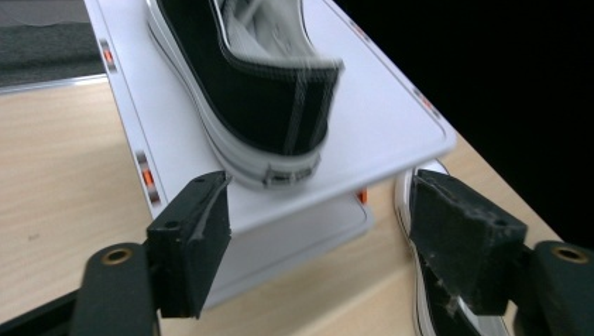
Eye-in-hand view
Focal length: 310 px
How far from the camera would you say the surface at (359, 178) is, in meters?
Somewhere near 0.197 meters.

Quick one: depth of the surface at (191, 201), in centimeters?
Around 7.9 centimeters.

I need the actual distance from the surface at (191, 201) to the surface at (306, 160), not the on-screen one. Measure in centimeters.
About 11.0 centimeters, straight-line.

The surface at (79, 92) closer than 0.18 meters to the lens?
No.

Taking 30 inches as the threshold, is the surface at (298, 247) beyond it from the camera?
No.

